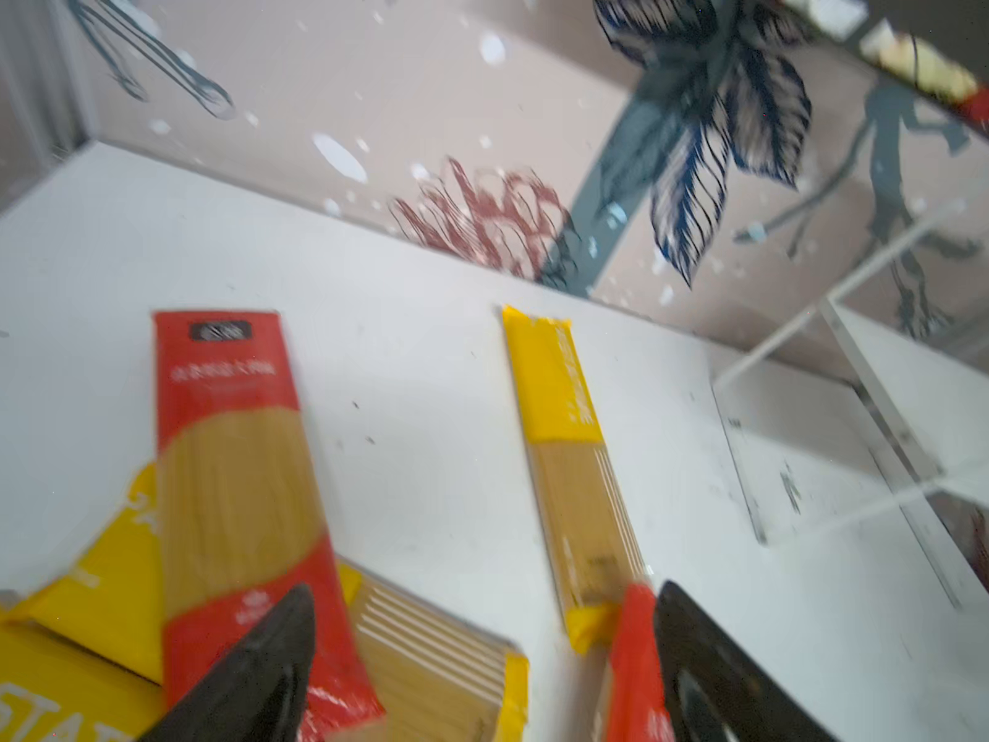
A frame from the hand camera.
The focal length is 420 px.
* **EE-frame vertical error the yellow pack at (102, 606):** 4.5 in down
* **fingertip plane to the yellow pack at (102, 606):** 3.2 in
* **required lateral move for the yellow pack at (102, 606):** Left
